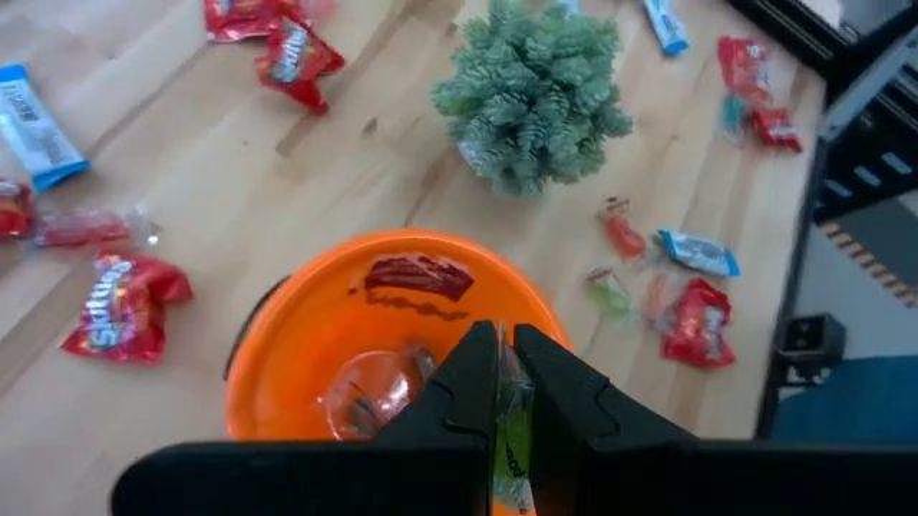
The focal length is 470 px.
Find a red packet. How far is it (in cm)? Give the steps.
Pixel: (119, 334)
Endpoints: (111, 360), (152, 259)
Span in pixels = sqrt((152 - 111)**2 + (360 - 259)**2) = 109 px
Real span ~ 6.6 cm
Distance = focal length * real span / span in pixels = 470 * 6.6 / 109 = 28.5 cm
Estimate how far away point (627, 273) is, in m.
0.437
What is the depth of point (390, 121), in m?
0.404
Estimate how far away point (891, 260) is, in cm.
196.9
